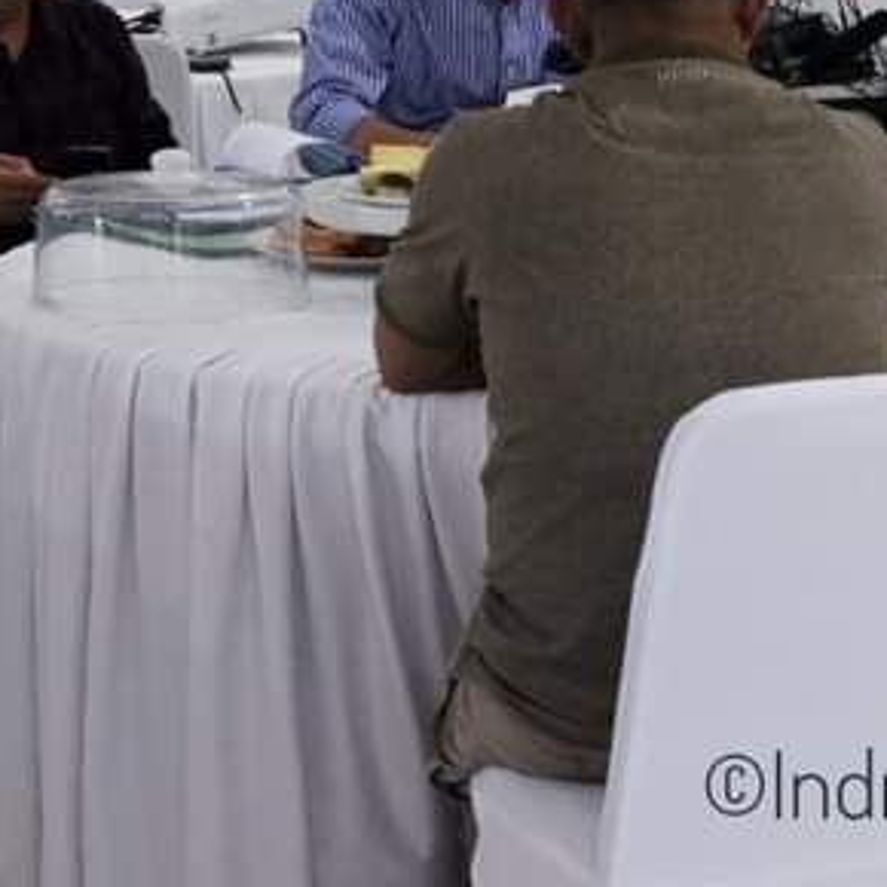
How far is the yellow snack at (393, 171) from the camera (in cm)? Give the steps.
Endpoints: (359, 168), (422, 168)
Real span: about 6.9 cm
Span in the image = 422 - 359 = 63 px
Focal length: about 2840 px
Depth = focal length * real span / span in the image = 2840 * 6.9 / 63 = 311.0 cm
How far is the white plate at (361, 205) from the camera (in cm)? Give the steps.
Endpoints: (300, 195), (410, 214)
Real span: about 11.9 cm
Span in the image = sqrt((410 - 300)^2 + (214 - 195)^2) = 112 px
Depth = focal length * real span / span in the image = 2840 * 11.9 / 112 = 301.8 cm
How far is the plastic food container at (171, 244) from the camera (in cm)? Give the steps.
Endpoints: (34, 244), (300, 246)
Real span: about 27.9 cm
Span in the image = sqrt((300 - 34)^2 + (246 - 244)^2) = 266 px
Depth = focal length * real span / span in the image = 2840 * 27.9 / 266 = 297.9 cm
